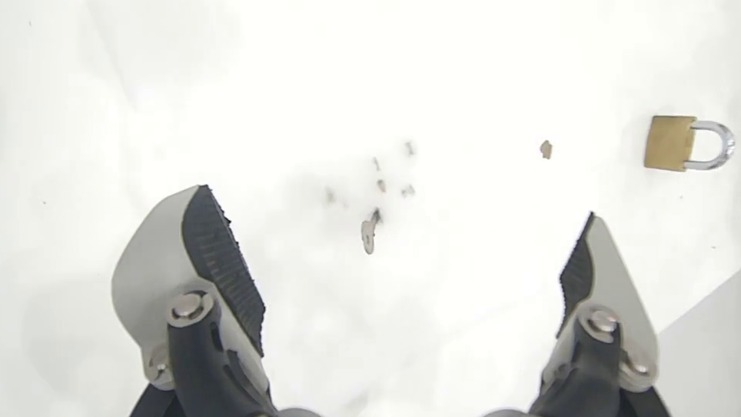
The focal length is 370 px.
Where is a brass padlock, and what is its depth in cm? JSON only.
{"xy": [671, 133], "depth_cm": 29.3}
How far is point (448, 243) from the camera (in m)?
0.253
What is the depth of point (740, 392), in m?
1.823
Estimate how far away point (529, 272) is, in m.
0.289
